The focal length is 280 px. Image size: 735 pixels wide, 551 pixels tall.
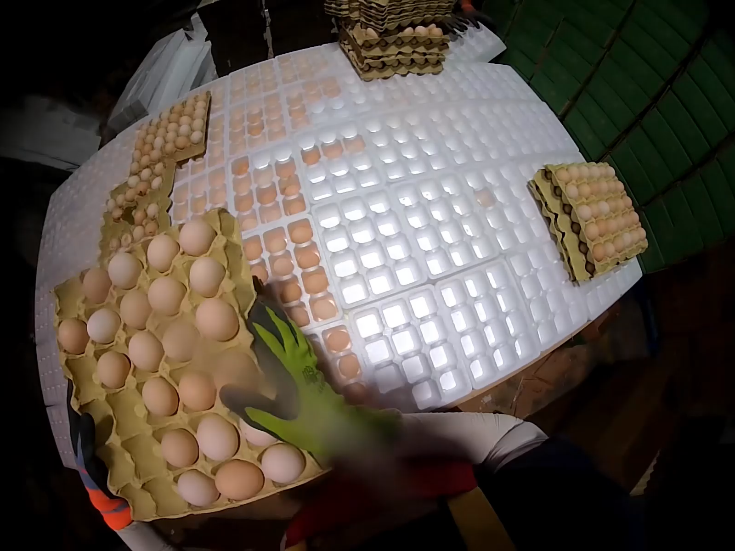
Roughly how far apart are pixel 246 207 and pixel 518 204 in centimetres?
67.0

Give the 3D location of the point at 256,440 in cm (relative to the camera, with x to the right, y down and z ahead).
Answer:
(-9.9, 14.5, 20.3)

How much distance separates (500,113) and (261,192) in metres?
0.75

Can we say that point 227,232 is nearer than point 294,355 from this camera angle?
No

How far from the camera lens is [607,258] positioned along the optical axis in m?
0.46

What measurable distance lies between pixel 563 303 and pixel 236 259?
0.68 metres

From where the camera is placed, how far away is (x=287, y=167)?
2.074ft

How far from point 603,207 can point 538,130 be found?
382 mm

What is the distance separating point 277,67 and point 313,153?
45.7 centimetres

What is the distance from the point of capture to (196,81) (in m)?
1.61

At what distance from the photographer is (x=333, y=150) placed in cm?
65.0

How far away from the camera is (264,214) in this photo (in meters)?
0.61

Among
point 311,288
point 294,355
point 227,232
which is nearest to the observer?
point 294,355

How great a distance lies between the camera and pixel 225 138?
25.66 inches

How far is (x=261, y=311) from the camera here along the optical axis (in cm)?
26.7

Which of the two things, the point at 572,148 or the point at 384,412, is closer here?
the point at 384,412

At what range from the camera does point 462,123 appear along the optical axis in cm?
69.2

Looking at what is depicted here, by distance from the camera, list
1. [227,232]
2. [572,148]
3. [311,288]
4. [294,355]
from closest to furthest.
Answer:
[294,355] → [227,232] → [311,288] → [572,148]

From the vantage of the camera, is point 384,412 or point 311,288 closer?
point 384,412

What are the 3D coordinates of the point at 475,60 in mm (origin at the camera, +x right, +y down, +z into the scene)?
(415, -838, 796)

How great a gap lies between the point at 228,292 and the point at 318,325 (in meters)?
0.30

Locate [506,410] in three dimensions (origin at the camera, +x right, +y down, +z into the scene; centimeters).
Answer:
(72.2, 70.6, 122.1)

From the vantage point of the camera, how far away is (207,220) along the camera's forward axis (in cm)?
26.3
